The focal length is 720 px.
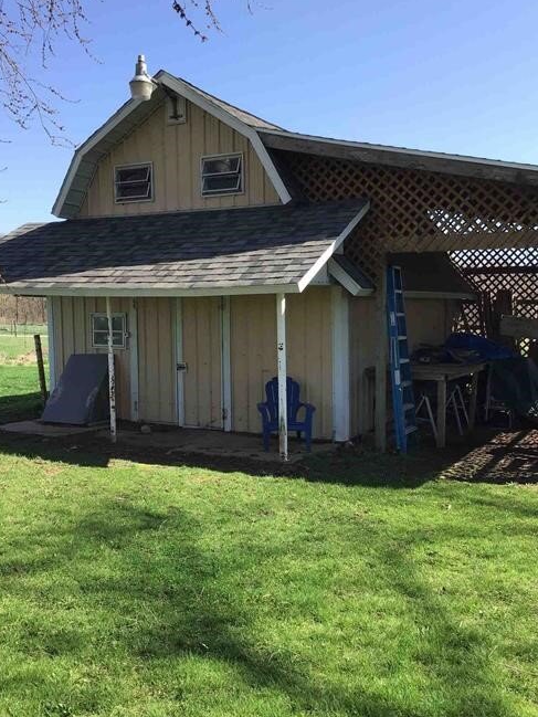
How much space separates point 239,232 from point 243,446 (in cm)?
292

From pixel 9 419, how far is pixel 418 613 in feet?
31.9

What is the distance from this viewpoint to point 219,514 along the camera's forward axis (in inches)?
250

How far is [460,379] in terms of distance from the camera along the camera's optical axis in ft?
39.4

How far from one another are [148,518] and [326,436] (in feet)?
13.7

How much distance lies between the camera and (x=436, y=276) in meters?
12.7

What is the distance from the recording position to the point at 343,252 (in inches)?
388

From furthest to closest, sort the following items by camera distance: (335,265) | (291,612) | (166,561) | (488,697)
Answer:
(335,265), (166,561), (291,612), (488,697)

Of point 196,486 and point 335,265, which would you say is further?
point 335,265

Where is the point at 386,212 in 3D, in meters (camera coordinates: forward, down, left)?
(9.60, -1.91, -1.54)

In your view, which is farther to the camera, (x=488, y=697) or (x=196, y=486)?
(x=196, y=486)

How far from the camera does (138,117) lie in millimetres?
11771

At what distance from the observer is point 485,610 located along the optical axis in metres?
4.27

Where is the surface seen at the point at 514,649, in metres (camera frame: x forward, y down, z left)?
(3.76, 1.52, -1.28)

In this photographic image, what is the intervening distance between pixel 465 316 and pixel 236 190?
572 centimetres

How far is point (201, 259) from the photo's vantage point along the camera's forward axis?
941 cm

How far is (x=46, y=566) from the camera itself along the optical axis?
16.3ft

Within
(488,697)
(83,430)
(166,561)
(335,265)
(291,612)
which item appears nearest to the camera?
(488,697)

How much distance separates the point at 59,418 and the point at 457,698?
360 inches

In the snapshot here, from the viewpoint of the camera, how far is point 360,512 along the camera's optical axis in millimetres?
6470

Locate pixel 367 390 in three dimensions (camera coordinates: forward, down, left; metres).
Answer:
(10.36, 0.46, -1.40)

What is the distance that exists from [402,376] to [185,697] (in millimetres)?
7068

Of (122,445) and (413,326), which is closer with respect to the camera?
(122,445)
